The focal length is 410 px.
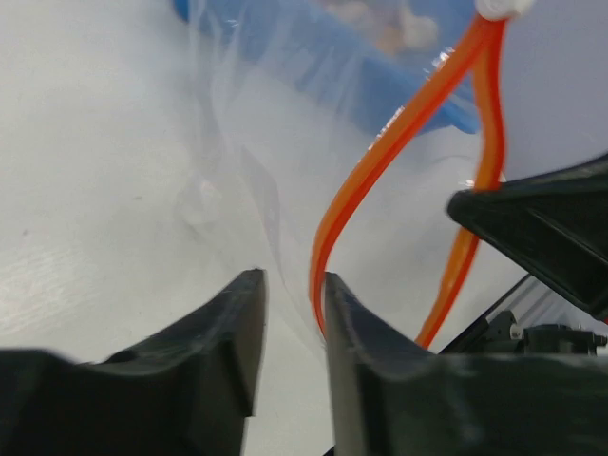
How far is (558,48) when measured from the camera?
0.635m

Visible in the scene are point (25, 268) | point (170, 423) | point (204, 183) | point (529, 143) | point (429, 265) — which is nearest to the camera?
point (170, 423)

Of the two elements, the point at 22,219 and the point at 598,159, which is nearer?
the point at 598,159

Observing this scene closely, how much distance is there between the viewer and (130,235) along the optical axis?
36.2cm

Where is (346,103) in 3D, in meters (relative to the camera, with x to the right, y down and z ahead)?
(0.056, -0.165, 0.545)

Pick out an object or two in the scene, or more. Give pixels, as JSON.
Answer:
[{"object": "zipper", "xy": [345, 203]}, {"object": "tub", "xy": [353, 66]}]

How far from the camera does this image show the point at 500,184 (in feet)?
0.691

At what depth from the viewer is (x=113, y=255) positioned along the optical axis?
35.1 cm

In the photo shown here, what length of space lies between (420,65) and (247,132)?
0.297m

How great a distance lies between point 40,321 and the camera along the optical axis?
1.022 feet

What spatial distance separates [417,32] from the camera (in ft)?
1.944

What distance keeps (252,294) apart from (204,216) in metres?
0.295

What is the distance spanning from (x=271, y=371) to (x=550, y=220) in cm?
29.3

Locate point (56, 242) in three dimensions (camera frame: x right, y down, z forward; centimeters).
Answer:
(-20.0, 1.2, 33.1)

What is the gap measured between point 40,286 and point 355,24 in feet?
1.529

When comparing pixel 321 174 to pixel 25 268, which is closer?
pixel 25 268

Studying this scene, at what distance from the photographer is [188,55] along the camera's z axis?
43.7 cm

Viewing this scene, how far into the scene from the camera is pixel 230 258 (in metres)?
0.407
